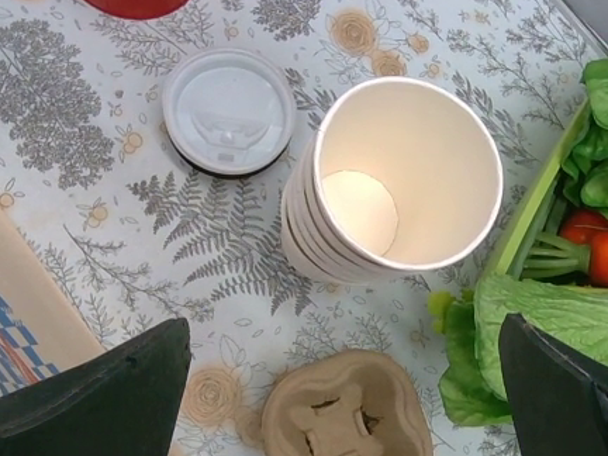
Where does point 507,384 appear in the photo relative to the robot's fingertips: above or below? Below
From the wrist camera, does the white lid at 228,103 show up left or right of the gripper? Left
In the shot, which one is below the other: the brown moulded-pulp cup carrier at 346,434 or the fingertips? The brown moulded-pulp cup carrier at 346,434
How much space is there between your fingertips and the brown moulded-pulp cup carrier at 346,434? 10.5in
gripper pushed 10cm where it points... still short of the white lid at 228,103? Yes
